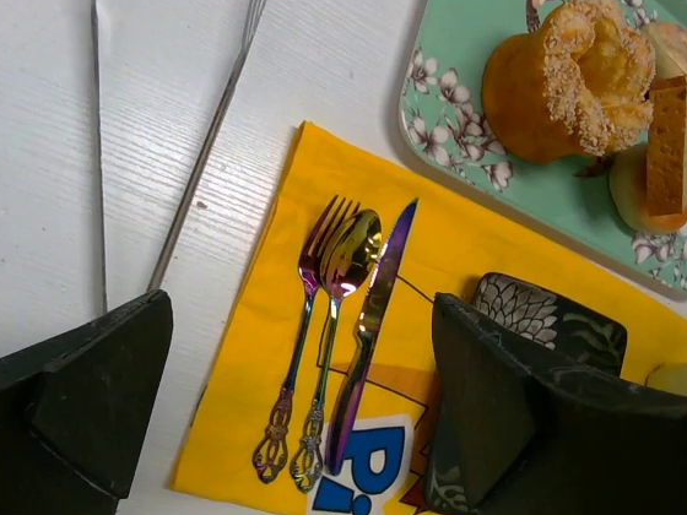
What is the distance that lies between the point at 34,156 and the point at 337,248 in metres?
0.20

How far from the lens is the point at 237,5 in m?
0.32

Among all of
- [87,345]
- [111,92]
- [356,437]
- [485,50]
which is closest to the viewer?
[87,345]

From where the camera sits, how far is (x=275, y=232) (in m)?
0.33

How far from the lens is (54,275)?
0.27 meters

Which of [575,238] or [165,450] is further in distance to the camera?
[575,238]

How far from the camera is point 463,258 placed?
1.323 ft

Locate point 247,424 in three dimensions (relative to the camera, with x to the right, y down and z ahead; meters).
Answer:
(-0.065, 0.113, 0.323)

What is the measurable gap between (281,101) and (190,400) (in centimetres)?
21.3

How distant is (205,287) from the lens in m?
0.31

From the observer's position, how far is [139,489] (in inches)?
11.61

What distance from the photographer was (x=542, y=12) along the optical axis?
0.45 metres

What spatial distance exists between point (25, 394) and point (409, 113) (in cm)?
35.4

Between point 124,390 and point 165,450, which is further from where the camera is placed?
point 165,450

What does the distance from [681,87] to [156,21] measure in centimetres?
39.1

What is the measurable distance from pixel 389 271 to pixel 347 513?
0.598 feet

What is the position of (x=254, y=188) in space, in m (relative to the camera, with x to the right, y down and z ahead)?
(-0.061, -0.048, 0.329)

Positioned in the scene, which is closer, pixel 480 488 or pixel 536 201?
pixel 480 488

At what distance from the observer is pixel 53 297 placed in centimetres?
27.4

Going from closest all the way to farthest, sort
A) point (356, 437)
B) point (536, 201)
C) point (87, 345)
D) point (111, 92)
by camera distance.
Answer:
1. point (87, 345)
2. point (111, 92)
3. point (356, 437)
4. point (536, 201)

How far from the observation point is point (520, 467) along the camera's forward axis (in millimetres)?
86

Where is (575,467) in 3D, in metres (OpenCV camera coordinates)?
(0.032, 0.029, 0.068)

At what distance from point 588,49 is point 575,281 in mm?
204
